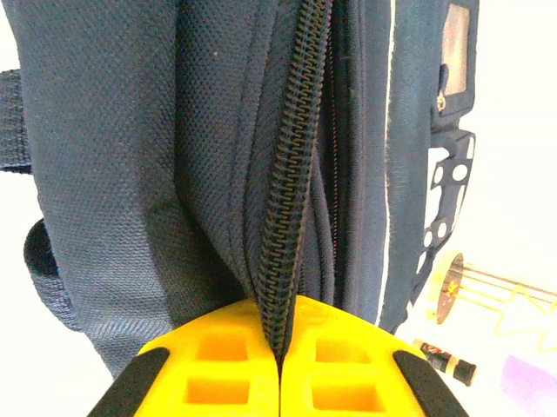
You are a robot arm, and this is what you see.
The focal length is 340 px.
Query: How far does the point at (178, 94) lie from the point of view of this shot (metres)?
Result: 0.07 m, roughly.
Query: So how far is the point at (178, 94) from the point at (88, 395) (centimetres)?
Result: Roughly 20 cm in a straight line.
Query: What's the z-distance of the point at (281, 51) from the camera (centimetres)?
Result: Roughly 6 cm from the viewpoint.
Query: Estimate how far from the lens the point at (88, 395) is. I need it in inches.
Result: Depth: 8 in.
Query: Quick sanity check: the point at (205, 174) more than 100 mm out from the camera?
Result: no
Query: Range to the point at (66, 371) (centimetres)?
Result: I'd estimate 18 cm.
